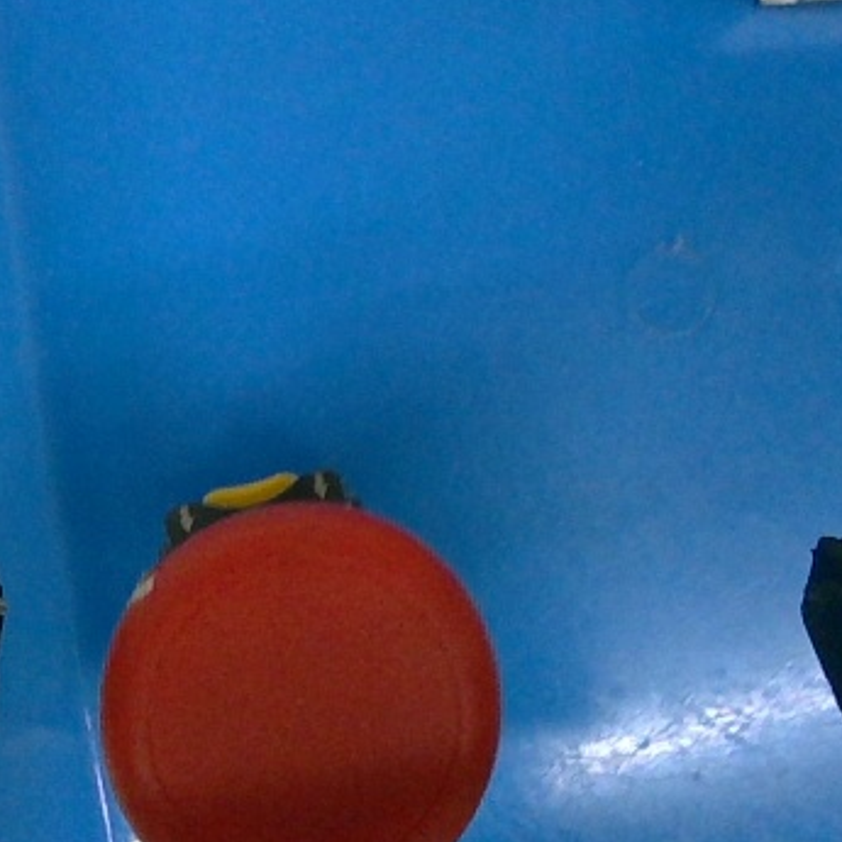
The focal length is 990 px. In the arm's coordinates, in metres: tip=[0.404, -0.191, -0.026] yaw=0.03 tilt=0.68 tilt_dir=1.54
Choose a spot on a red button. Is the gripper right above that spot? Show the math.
Red button: at (301, 711)
Spot straight below the gripper: (415, 584)
Gap right in the image ≈ -0.012 m
Gap up in the image ≈ -0.011 m
Image right, in the arm's axes = (cos(yaw), sin(yaw)) = (cos(0.03), sin(0.03)) = (1.000, 0.030)
Image up, in the arm's axes = (-sin(yaw), cos(yaw)) = (-0.030, 1.000)
Move = gap right · image right + gap up · image up = -0.012 · (1.000, 0.030) + (-0.011) · (-0.030, 1.000) = (-0.012, -0.011) m
New position = tip + move = (0.404, -0.191) + (-0.012, -0.011) = (0.392, -0.202) m
Length of the move = √((-0.012)² + (-0.011)²) = 0.016 m
Lined up (within 0.02 m)? 0.016 < 0.02, so yes
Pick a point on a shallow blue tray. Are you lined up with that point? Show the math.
Shallow blue tray: at (330, 118)
Spot straight below the gripper: (415, 584)
Gap right in the image ≈ -0.005 m
Gap up in the image ≈ 0.079 m
Image right, in the arm's axes = (cos(yaw), sin(yaw)) = (cos(0.03), sin(0.03)) = (1.000, 0.030)
Image up, in the arm's axes = (-sin(yaw), cos(yaw)) = (-0.030, 1.000)
Move = gap right · image right + gap up · image up = -0.005 · (1.000, 0.030) + 0.079 · (-0.030, 1.000) = (-0.007, 0.079) m
New position = tip + move = (0.404, -0.191) + (-0.007, 0.079) = (0.397, -0.112) m
Length of the move = √((-0.007)² + 0.079²) = 0.079 m
Lined up (within 0.02 m)? 0.079 ≥ 0.02, so no
